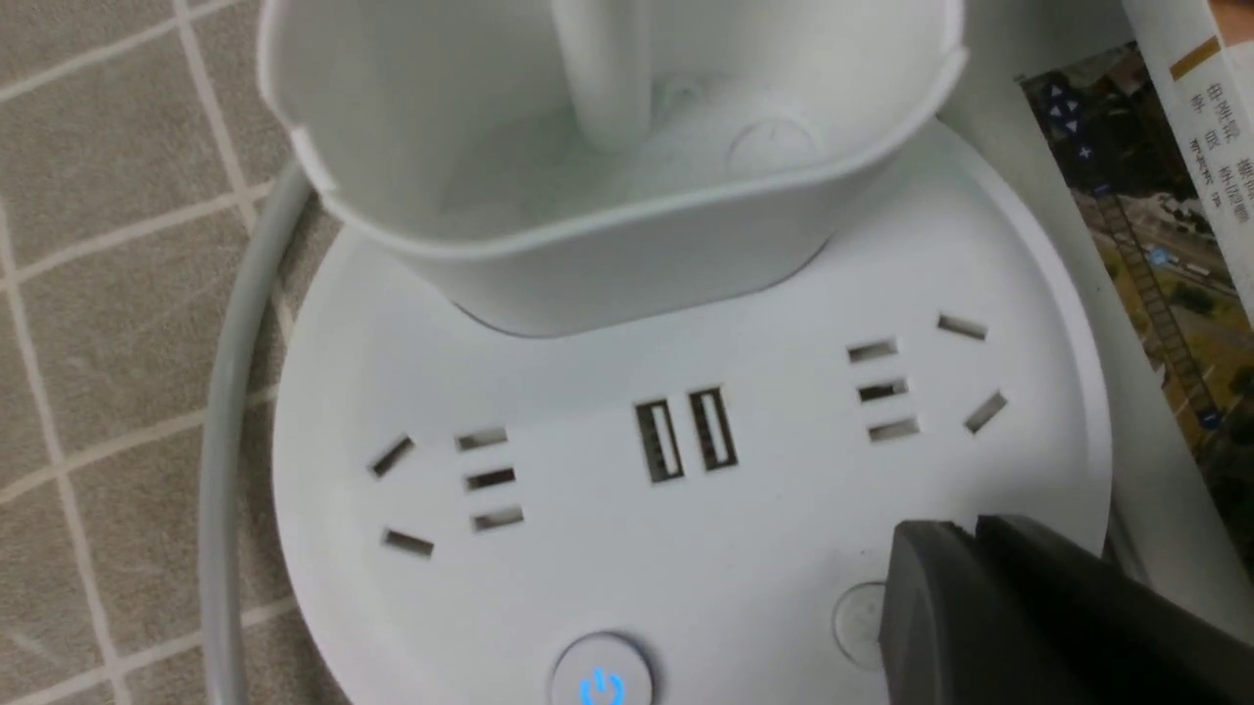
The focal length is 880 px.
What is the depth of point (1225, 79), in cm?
13.3
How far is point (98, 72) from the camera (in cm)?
17.7
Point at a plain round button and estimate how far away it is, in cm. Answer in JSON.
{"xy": [855, 619], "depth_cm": 12.8}
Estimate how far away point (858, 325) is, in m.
0.13
